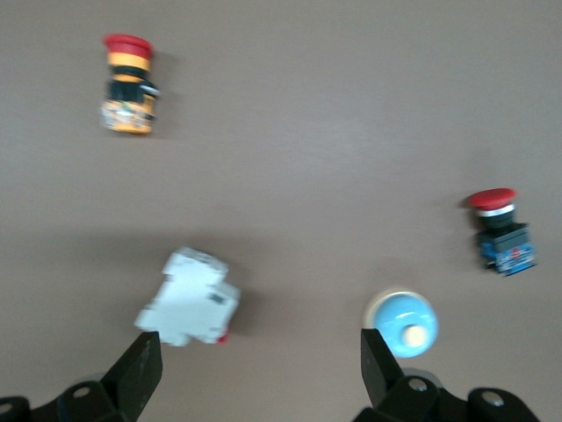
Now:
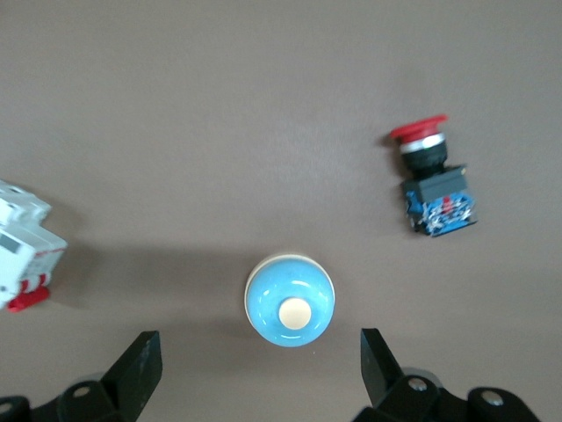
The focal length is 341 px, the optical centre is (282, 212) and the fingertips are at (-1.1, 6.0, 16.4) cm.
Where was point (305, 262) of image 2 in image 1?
[411, 297]
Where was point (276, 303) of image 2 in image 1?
[398, 329]
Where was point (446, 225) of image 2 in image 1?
[514, 267]
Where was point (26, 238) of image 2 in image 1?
[228, 294]
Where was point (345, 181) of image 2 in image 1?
[433, 233]
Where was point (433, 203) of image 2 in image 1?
[505, 253]
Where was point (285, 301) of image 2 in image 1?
[406, 328]
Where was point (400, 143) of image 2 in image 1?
[478, 209]
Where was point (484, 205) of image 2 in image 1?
[543, 252]
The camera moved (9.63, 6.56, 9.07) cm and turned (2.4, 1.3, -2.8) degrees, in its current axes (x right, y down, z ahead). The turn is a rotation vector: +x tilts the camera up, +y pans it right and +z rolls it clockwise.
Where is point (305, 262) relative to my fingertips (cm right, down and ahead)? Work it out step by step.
In image 1: (411, 297)
Lens distortion: small
With the camera's turn undone = (411, 297) rotated by (-2.4, -1.3, 2.8) degrees = (399, 318)
Disparity in x = 399 − 305 = 94 px
Pixels from centre = 399 − 282 = 117 px
Depth = (focal length × move right − pixels from centre × move ahead) / disparity = (341 × 9.63 − 117 × 9.07) / 94 = (3283.83 − 1061.19) / 94 = 2222.64 / 94 = 23.6 cm
Right of the camera = (x − centre x) × depth / focal length = (305 − 282) × 23.6 / 341 = 1.6 cm
Down from the camera = (y − centre y) × depth / focal length = (262 − 212) × 23.6 / 341 = 3.5 cm
From the fingertips = (right, down, depth) − fingertips = (1.6, 3.5, 23.6) − (-1.1, 6.0, 16.4) = (2.7, -2.5, 7.2) cm
Between the fingers? no
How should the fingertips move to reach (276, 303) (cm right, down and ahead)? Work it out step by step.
In image 1: (398, 329)
Lens distortion: small
With the camera's turn undone = (398, 329) rotated by (-2.4, -1.3, 2.8) degrees = (385, 350)
Disparity in x = 385 − 276 = 109 px
Pixels from centre = 385 − 282 = 103 px
Depth = (focal length × move right − pixels from centre × move ahead) / disparity = (341 × 9.63 − 103 × 9.07) / 109 = (3283.83 − 934.21) / 109 = 2349.62 / 109 = 21.6 cm
Right of the camera = (x − centre x) × depth / focal length = (276 − 282) × 21.6 / 341 = -0.4 cm
Down from the camera = (y − centre y) × depth / focal length = (303 − 212) × 21.6 / 341 = 5.8 cm
From the fingertips = (right, down, depth) − fingertips = (-0.4, 5.8, 21.6) − (-1.1, 6.0, 16.4) = (0.7, -0.2, 5.2) cm
Between the fingers? no
